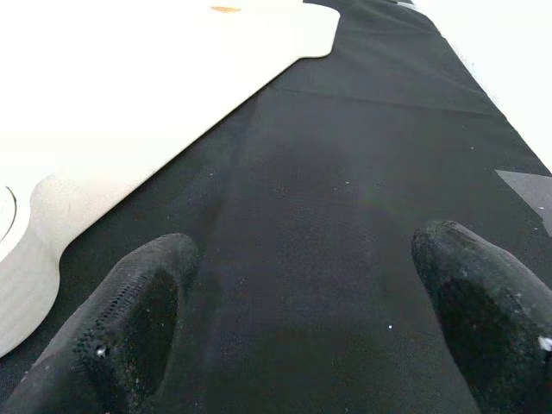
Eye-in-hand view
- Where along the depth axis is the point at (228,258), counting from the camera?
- 0.206 m
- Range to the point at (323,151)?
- 0.293 m
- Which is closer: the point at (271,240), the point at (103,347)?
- the point at (103,347)
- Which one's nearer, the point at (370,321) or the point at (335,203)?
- the point at (370,321)
